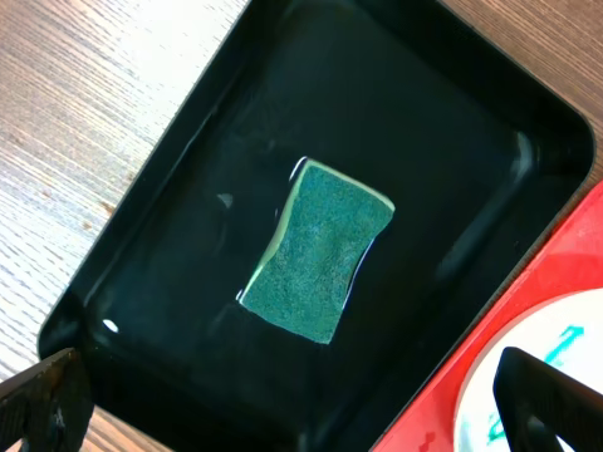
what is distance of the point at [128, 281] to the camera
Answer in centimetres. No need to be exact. Around 25 centimetres
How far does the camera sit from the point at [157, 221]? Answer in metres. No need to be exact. Around 0.24 metres
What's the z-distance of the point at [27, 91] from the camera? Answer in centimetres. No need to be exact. Around 23 centimetres
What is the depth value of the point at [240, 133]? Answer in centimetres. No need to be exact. Around 24 centimetres
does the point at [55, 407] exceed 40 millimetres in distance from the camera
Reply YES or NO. YES
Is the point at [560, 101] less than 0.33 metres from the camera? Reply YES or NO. YES
